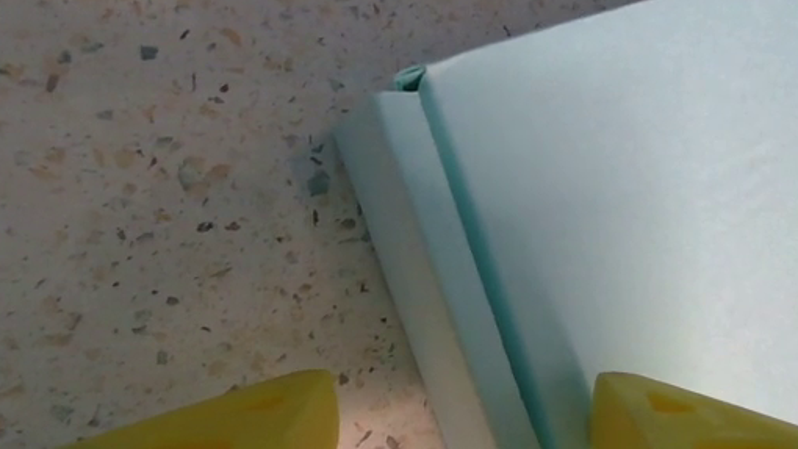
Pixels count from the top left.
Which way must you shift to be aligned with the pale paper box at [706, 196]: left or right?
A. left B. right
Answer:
B
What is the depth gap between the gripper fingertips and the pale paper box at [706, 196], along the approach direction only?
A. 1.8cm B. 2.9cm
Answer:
B
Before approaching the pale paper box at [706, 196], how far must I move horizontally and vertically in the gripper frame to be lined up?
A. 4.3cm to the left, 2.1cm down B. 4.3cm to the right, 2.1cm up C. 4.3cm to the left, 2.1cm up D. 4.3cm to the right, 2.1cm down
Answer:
B
